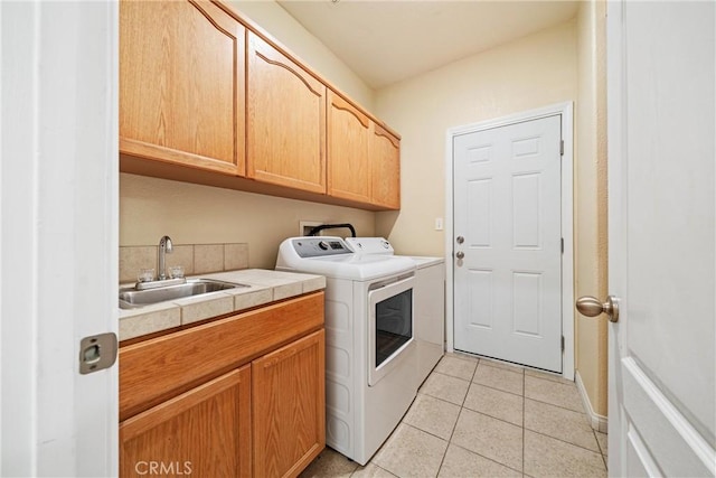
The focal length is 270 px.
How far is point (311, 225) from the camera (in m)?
2.094
